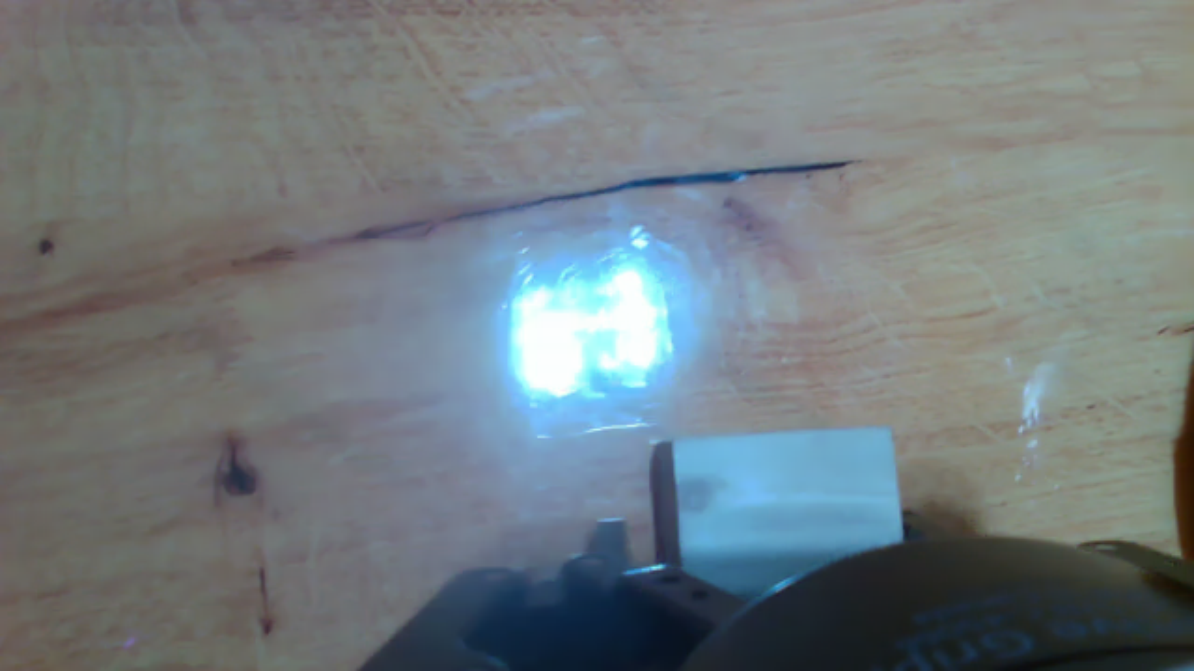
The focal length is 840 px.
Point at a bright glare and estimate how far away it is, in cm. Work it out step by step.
Position in the image: (590, 325)
Opposite edges: (514, 344), (667, 323)
Span in the image = sqrt((667 - 514)^2 + (344 - 323)^2) = 154 px
Actual span: about 4.5 cm
Depth = focal length * actual span / span in the image = 840 * 4.5 / 154 = 24.5 cm
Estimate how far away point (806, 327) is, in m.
0.244
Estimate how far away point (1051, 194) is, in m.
0.250
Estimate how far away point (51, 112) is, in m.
0.247
